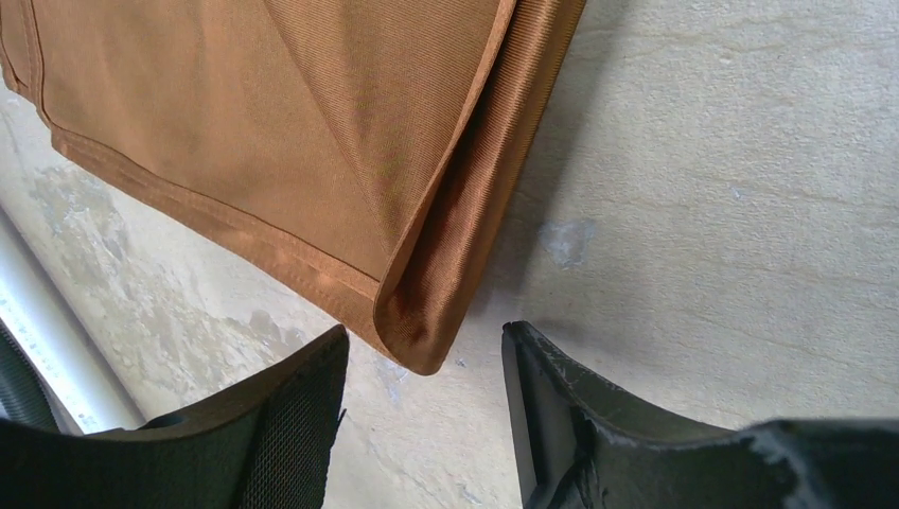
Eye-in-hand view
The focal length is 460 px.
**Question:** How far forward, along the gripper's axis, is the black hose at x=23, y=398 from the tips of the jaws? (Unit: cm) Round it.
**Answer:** 8 cm.

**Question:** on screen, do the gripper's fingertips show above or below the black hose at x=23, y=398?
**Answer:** Above.

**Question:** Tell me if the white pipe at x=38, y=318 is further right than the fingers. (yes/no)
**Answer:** No.

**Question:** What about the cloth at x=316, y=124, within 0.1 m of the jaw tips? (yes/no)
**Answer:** Yes.

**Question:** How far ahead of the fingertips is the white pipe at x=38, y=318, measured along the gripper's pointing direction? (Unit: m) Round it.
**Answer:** 0.08 m.

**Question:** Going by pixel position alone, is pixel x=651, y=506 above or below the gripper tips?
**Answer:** Below.

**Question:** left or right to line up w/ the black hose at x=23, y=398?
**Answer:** Left.

